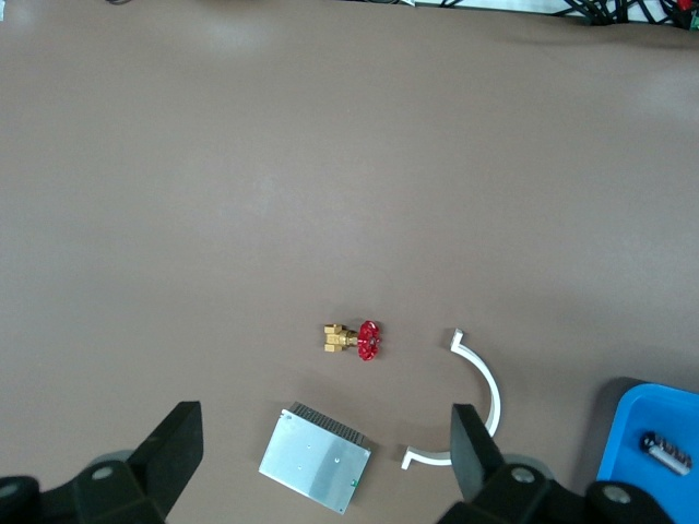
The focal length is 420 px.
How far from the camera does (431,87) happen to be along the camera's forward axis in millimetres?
557

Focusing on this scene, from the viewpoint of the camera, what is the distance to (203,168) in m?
0.616

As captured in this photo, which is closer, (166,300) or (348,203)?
(348,203)

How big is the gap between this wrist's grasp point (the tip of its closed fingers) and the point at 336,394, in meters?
0.447

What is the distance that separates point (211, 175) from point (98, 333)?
12.11 inches

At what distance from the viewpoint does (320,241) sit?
591 mm

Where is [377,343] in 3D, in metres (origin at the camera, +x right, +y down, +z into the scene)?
(0.033, 0.105, 0.580)

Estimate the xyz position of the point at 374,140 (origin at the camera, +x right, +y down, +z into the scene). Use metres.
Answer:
(0.028, -0.171, 0.573)

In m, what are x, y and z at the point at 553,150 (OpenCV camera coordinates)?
(0.254, -0.148, 0.534)

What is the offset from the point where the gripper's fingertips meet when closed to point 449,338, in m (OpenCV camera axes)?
(0.139, 0.034, 0.401)

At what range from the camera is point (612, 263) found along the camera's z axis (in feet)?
1.731

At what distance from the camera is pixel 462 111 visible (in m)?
0.552

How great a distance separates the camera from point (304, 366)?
0.602m

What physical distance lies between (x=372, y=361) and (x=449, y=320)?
119 millimetres

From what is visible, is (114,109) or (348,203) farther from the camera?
(114,109)

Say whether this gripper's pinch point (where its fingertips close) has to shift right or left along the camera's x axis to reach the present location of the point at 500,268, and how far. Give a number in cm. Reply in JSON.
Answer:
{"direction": "right", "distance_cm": 20.3}

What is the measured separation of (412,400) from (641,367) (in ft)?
0.955

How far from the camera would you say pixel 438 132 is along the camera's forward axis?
55.8 cm

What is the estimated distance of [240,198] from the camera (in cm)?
60.8

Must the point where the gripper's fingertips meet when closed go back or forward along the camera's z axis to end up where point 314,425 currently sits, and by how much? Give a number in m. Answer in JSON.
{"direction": "forward", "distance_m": 0.400}

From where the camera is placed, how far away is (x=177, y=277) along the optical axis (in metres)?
0.630

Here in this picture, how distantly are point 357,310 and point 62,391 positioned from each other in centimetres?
49.8

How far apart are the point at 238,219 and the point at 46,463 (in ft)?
1.686

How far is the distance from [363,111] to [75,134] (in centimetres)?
45.0

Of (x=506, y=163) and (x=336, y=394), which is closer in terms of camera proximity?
(x=506, y=163)
